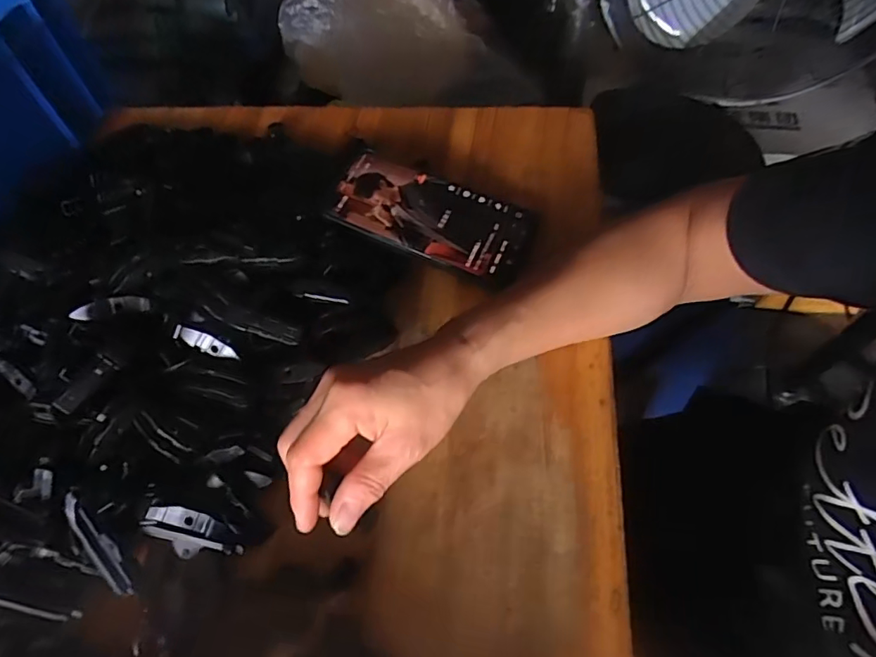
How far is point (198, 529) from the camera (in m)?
0.293
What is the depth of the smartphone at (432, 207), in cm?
41.0
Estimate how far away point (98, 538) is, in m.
0.296
